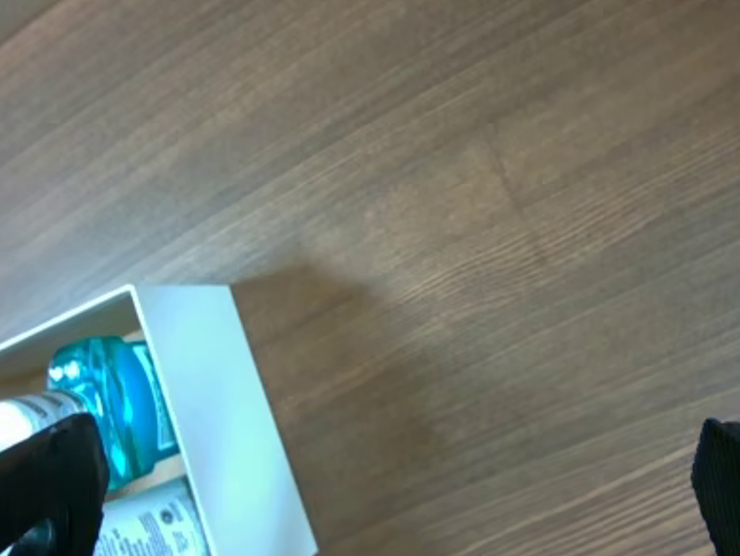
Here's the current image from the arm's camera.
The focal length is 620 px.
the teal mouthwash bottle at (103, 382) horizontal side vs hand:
Left
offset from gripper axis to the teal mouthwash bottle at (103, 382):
155 millimeters to the left; 127 millimeters down
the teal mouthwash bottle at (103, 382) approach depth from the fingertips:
168 millimeters
